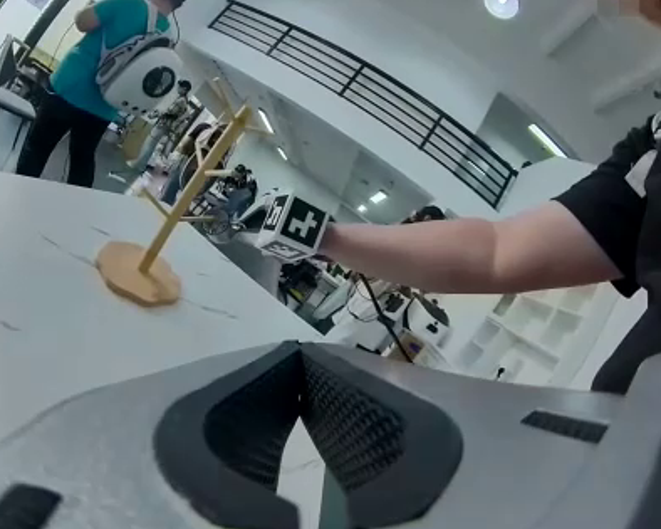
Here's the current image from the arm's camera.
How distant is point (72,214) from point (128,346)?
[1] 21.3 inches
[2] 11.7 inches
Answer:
2
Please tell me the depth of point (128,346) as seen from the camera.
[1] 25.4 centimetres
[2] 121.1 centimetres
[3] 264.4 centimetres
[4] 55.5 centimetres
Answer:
1
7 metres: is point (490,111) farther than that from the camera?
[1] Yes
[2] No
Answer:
2
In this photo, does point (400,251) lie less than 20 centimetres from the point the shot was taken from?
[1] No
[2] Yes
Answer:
1
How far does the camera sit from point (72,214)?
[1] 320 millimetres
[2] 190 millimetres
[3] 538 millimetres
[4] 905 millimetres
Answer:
1
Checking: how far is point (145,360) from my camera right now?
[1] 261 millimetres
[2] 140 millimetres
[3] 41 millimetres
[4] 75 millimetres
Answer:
1
